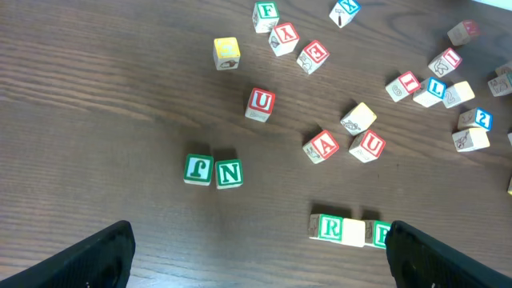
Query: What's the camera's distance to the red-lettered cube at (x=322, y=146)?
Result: About 33.1 cm
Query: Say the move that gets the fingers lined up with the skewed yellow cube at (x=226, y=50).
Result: Left 4.1 cm / up 3.2 cm
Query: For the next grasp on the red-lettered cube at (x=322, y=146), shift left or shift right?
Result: Right
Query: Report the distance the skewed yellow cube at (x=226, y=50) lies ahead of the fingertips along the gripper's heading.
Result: About 29.0 cm
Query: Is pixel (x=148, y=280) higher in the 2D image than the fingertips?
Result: No
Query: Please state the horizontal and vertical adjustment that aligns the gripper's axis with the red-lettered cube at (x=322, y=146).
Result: Right 8.3 cm / down 7.6 cm
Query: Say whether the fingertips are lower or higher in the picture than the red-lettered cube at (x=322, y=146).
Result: Lower
